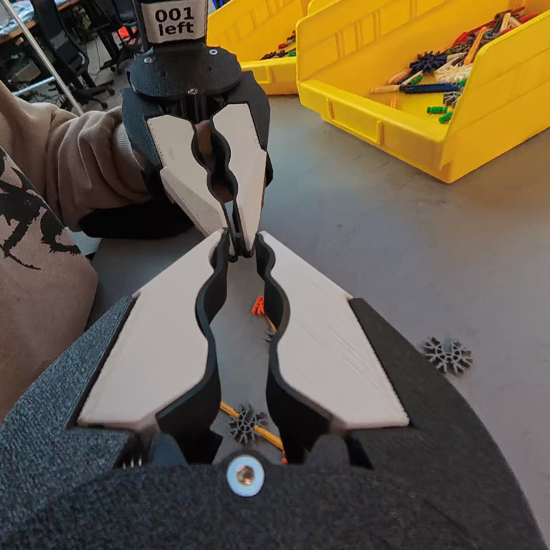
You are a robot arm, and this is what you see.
From the lens, point (211,4) is about 248.4 cm away.
Of point (491,164) and point (69,221), the more remote from the camera is point (69,221).
The range from the camera to point (282,396) is 7.1 cm.
Point (334,329) and point (18,284) differ in depth, and the closer of them is point (334,329).
The camera sees point (390,122) at a depth of 26.2 cm.
